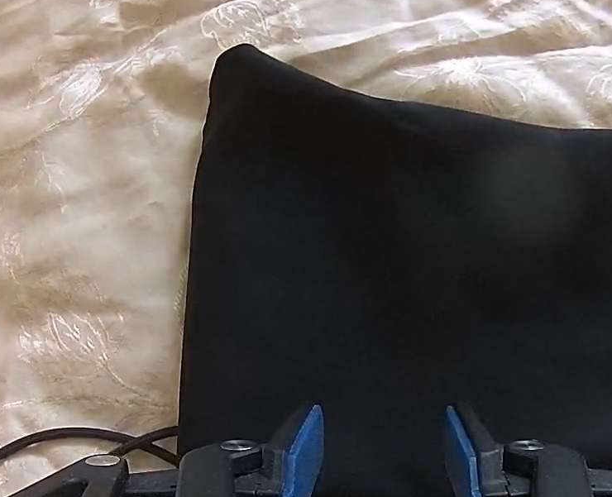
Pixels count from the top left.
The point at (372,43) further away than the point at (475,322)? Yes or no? Yes
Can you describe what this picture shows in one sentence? A gripper with two blue-tipped fingers is positioned over a black fabric item lying on a shiny cream-coloured cloth with a floral pattern.
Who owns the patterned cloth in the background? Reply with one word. Unknown
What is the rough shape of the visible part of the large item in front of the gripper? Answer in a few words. Roughly rectangular, with a raised corner
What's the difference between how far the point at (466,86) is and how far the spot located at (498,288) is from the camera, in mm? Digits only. 51
